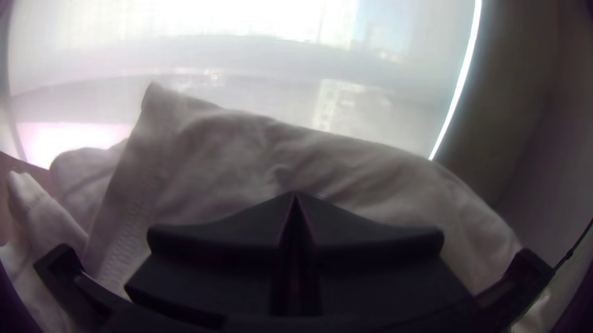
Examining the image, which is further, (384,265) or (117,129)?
(117,129)

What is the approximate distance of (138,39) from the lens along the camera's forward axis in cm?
24.2

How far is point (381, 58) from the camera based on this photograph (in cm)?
32.4

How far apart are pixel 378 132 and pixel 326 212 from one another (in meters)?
0.371

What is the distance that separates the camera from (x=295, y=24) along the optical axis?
281 mm

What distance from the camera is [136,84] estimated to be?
0.911 feet

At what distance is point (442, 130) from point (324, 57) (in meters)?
0.346

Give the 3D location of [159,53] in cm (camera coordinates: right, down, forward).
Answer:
(-21.8, -13.9, 26.4)

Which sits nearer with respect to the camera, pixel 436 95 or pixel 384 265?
pixel 384 265

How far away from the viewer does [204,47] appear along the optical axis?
27.6cm

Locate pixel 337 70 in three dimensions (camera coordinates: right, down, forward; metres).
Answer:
(0.065, -0.115, 0.326)

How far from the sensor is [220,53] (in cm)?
28.5

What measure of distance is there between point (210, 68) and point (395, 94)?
325 mm

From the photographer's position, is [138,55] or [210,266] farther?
[138,55]

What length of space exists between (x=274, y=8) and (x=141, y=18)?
218 mm

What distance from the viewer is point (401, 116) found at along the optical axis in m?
0.390

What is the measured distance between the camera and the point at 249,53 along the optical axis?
0.965 ft

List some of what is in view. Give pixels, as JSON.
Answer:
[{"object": "pale cloth", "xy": [248, 147]}]
